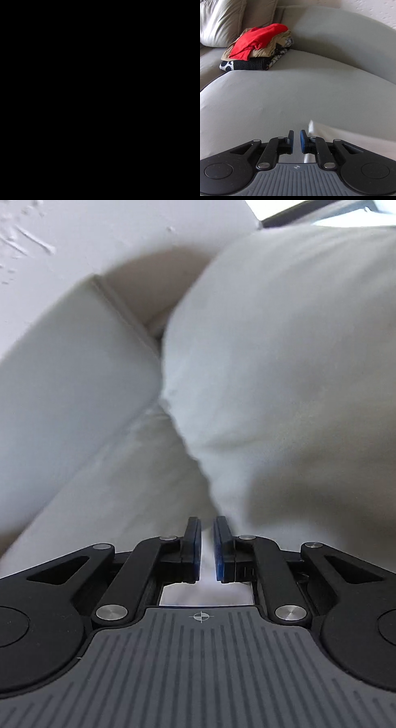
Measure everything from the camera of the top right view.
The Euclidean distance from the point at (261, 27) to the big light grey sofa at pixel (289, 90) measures 46cm.
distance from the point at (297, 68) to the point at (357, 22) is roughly 37cm
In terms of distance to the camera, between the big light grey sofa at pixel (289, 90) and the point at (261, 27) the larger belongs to the point at (261, 27).
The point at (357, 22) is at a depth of 37cm.
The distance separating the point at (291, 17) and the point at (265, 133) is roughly 60cm.
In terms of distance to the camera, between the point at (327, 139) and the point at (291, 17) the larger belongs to the point at (291, 17).
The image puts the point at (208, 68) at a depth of 39cm.
